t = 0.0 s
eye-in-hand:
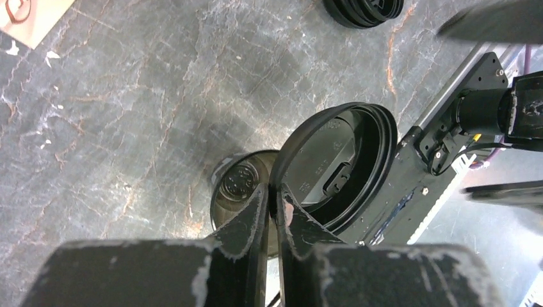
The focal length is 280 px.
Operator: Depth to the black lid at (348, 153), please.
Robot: 175 millimetres
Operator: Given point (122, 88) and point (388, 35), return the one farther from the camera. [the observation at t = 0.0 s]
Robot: Point (388, 35)
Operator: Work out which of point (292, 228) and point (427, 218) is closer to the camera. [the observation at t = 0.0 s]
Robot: Point (292, 228)
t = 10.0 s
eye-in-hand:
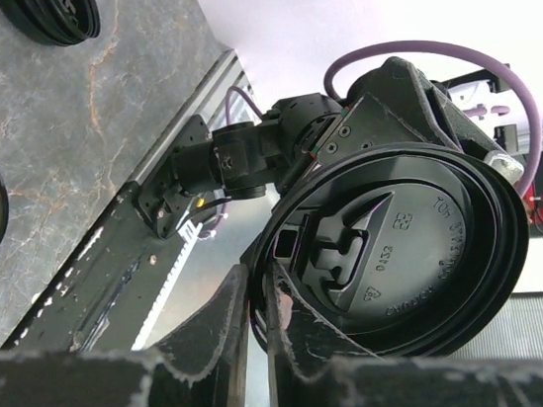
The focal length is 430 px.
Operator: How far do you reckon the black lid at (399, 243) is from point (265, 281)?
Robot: 58 millimetres
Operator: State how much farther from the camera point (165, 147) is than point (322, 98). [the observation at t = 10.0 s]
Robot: 215 millimetres
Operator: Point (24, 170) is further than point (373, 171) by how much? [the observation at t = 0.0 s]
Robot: 47 millimetres
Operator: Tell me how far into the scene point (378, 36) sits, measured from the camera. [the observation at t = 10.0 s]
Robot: 703 millimetres
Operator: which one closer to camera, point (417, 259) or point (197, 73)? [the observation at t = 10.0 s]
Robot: Point (417, 259)
